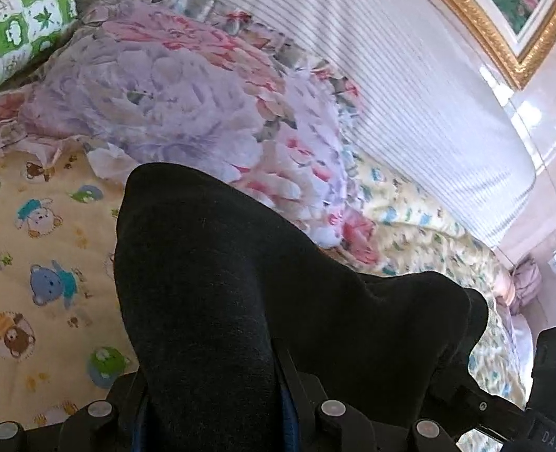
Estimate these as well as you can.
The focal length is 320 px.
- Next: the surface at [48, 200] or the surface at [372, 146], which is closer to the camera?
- The surface at [48, 200]
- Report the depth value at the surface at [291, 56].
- Approx. 16.1 inches
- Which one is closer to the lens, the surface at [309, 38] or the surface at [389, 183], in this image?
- The surface at [309, 38]
